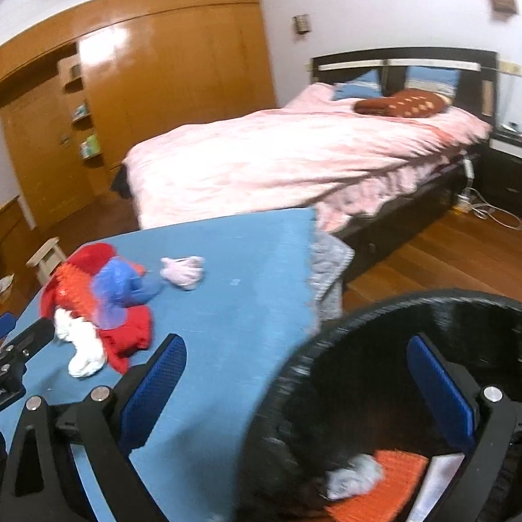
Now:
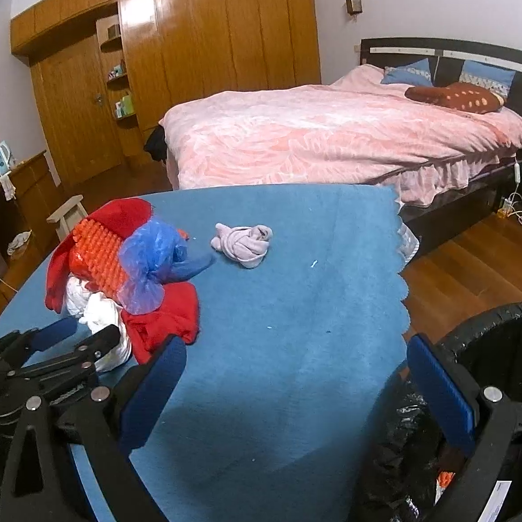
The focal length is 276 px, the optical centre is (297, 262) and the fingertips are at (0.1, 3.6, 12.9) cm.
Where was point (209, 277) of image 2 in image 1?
[160, 300]
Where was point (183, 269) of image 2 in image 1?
[140, 295]
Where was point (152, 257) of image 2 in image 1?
[115, 288]
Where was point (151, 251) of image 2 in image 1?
[114, 283]
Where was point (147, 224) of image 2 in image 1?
[109, 263]
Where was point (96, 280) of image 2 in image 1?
[77, 309]
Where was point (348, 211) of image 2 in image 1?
[269, 234]
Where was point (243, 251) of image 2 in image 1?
[181, 277]
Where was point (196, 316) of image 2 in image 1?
[150, 328]
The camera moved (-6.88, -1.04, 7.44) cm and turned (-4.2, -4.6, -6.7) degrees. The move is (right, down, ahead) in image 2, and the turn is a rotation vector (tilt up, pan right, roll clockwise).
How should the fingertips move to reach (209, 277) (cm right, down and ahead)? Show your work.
In image 1: (160, 300)
Lens distortion: too large to triangulate
Depth by eye ≈ 28.2 cm
Right of the camera ≈ -9.4 cm
Down from the camera ≈ 1.7 cm
Offset = (right, down, depth) − fingertips = (-9.4, 1.7, 28.2) − (0.1, 3.6, 12.9) = (-9.5, -1.9, 15.3) cm
Between the fingers? no
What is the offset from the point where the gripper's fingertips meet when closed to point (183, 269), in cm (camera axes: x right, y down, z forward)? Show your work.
In image 1: (140, 295)
Lens distortion: too large to triangulate
Depth by eye ≈ 26.3 cm
Right of the camera ≈ -11.5 cm
Down from the camera ≈ 0.7 cm
Offset = (right, down, depth) − fingertips = (-11.5, 0.7, 26.3) − (0.1, 3.6, 12.9) = (-11.6, -2.9, 13.4) cm
Between the fingers? no
